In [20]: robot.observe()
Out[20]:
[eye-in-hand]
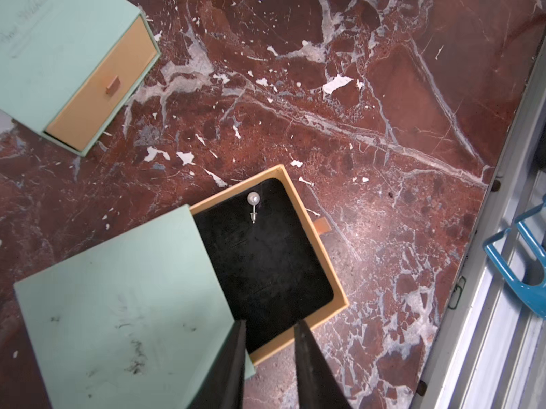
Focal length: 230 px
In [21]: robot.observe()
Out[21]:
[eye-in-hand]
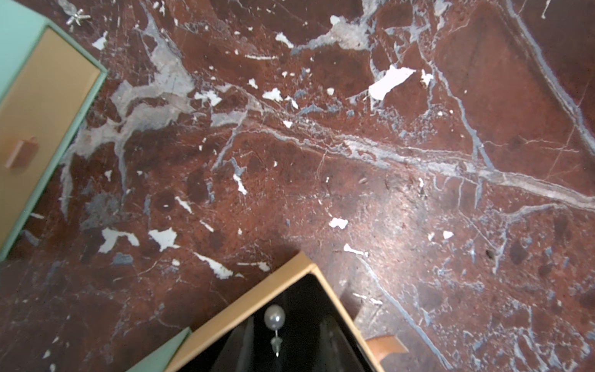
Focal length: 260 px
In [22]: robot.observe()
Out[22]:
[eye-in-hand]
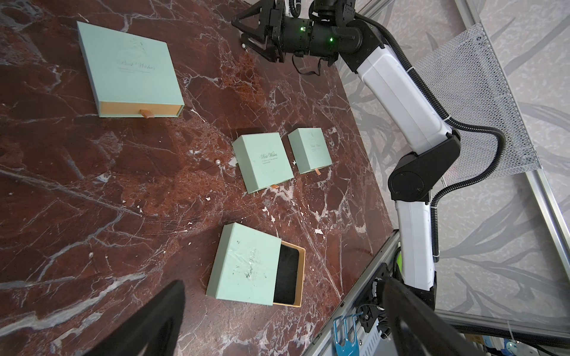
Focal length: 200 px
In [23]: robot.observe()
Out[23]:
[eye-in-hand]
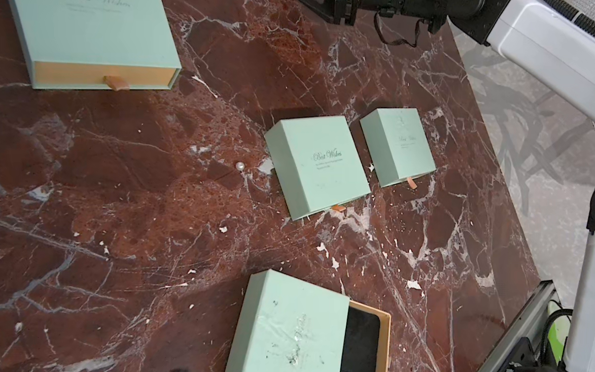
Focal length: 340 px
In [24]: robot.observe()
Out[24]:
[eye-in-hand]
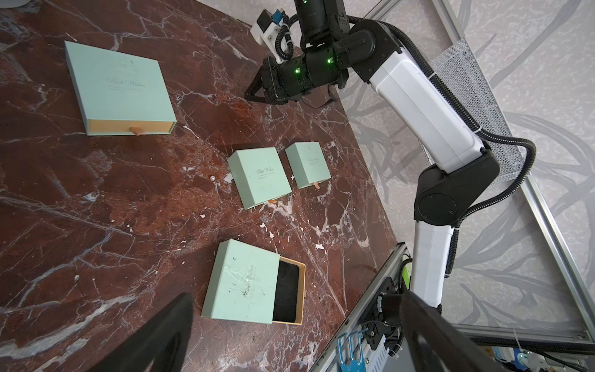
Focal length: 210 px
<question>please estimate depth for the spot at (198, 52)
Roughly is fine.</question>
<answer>403 millimetres or so.</answer>
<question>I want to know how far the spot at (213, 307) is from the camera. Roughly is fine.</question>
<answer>Depth: 252 millimetres.</answer>
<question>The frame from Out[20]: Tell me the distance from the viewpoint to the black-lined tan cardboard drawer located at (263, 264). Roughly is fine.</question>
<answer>Maybe 141 millimetres.</answer>
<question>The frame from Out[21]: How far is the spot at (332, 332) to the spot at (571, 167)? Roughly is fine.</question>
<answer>Close to 158 millimetres.</answer>
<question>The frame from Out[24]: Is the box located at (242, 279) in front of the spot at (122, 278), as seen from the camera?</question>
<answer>no</answer>
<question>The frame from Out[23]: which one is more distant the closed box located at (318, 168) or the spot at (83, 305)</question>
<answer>It would be the closed box located at (318, 168).</answer>
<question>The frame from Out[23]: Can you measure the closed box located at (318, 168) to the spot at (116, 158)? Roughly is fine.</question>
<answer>169 millimetres or so.</answer>
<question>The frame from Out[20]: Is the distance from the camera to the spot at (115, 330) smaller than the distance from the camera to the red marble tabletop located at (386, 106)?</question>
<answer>yes</answer>
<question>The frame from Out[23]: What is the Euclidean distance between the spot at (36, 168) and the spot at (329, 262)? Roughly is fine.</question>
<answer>They're about 249 millimetres apart.</answer>
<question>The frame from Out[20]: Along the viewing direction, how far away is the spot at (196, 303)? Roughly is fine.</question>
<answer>I'd say 120 millimetres.</answer>
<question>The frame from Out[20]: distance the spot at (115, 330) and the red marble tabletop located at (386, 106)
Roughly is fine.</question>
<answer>It's about 235 millimetres.</answer>
